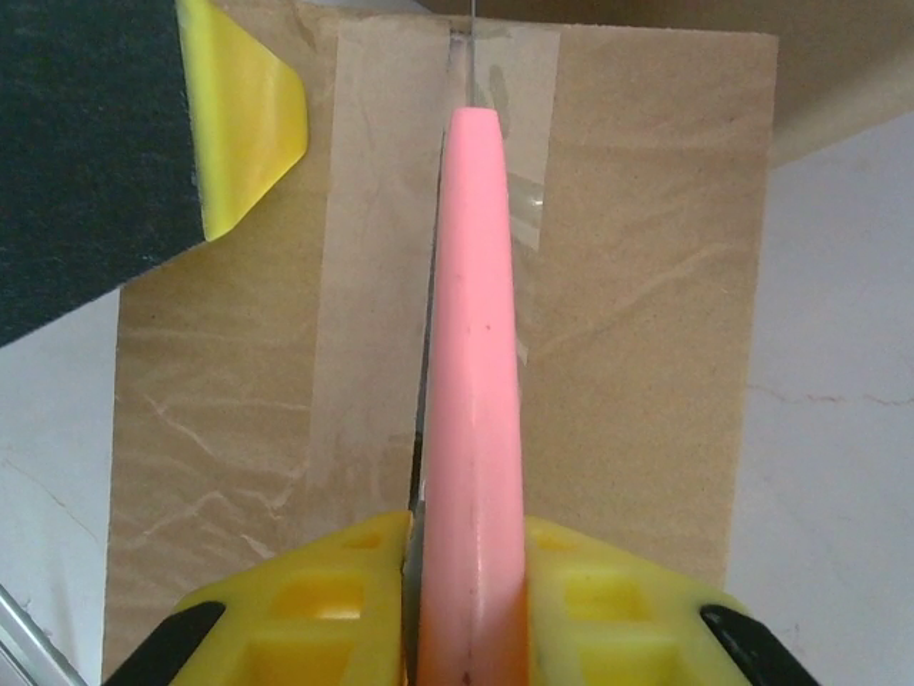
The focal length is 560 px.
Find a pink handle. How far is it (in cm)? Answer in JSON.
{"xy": [474, 599], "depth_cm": 6.0}
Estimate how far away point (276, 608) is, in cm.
6.6
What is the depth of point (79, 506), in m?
0.29
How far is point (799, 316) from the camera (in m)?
0.28
